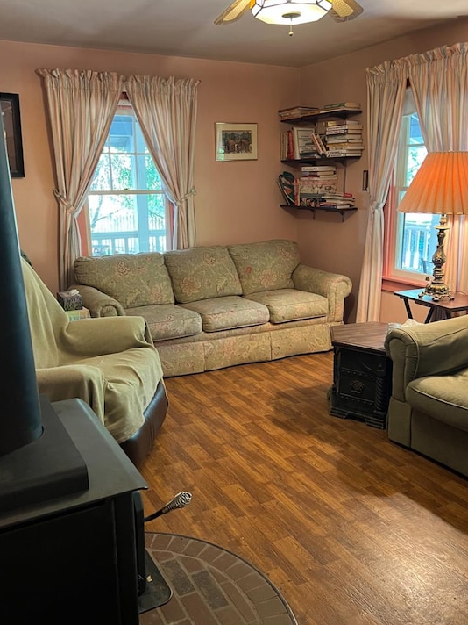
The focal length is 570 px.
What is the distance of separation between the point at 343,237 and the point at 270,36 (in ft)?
5.74

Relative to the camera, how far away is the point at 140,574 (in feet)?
5.07

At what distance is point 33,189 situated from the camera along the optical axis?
433cm

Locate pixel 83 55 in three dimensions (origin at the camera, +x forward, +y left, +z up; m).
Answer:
(4.31, 1.14, 1.95)

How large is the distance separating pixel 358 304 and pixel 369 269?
0.32m

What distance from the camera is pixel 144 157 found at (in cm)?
475

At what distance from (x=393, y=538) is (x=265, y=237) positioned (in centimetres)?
354

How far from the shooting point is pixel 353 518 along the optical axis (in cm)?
242

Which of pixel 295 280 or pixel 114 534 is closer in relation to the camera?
pixel 114 534

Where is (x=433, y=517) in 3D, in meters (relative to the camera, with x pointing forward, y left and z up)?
(2.42, -0.85, -0.87)

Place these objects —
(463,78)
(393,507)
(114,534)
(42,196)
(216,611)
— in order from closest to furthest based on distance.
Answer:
(114,534), (216,611), (393,507), (463,78), (42,196)

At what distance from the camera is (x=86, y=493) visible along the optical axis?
127 cm

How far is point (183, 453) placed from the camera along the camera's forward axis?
9.83 ft

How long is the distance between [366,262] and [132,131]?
219 centimetres

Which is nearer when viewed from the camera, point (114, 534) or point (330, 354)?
point (114, 534)

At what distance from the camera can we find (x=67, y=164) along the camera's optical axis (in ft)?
14.2

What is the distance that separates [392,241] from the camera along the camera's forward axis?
14.9ft

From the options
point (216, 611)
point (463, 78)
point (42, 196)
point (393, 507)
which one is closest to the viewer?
point (216, 611)

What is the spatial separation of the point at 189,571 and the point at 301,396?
1896 mm

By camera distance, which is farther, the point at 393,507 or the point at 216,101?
the point at 216,101

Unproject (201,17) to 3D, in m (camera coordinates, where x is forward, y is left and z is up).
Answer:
(3.50, 0.20, 1.82)

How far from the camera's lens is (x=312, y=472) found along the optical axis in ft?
9.16

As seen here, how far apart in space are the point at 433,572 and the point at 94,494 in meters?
1.43
